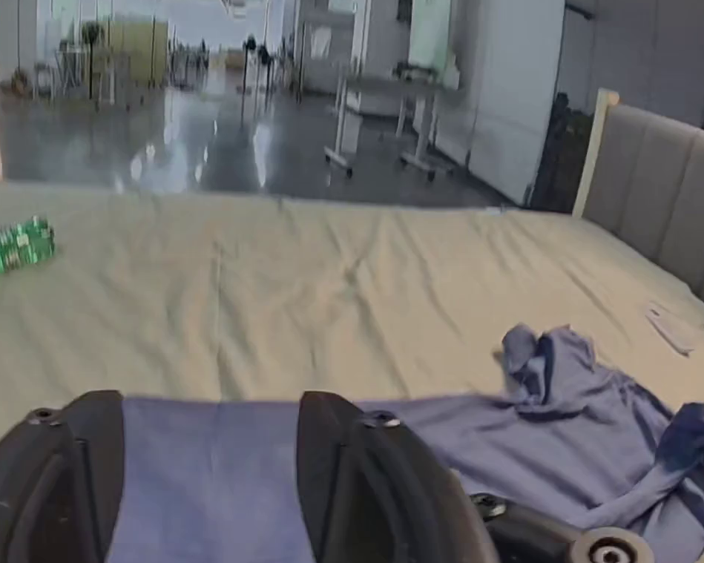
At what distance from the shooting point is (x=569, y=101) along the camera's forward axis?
258.4 centimetres

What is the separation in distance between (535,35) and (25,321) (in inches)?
128.62

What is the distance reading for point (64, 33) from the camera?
4699 millimetres

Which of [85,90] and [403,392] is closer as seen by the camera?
[403,392]

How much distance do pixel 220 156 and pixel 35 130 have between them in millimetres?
2023

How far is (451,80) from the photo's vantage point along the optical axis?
11.393 feet

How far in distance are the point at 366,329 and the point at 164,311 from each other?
25.8 cm

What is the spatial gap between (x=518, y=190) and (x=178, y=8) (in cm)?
582.8

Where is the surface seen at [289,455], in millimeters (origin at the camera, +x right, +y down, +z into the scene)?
(-46, 154, 356)

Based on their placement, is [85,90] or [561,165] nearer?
[561,165]

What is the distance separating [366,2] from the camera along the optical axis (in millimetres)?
4964

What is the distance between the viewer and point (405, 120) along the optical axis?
494.8cm

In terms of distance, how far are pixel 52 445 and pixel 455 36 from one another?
4480 millimetres

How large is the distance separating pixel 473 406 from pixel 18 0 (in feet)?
24.133

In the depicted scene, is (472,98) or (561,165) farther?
(472,98)

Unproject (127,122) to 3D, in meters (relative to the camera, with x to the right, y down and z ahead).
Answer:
(-2.282, -1.657, 3.713)

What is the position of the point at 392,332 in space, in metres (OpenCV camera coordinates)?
(0.054, 0.067, 0.562)

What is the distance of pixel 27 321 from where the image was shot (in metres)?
0.394

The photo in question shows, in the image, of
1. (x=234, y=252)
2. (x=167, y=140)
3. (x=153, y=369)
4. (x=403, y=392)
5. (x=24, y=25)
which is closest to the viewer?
(x=153, y=369)

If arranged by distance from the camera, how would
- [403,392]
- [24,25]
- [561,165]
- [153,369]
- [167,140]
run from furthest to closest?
1. [24,25]
2. [167,140]
3. [561,165]
4. [403,392]
5. [153,369]

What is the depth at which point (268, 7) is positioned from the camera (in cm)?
574.9

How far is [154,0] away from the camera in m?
5.177

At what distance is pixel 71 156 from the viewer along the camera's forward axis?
2.565 meters
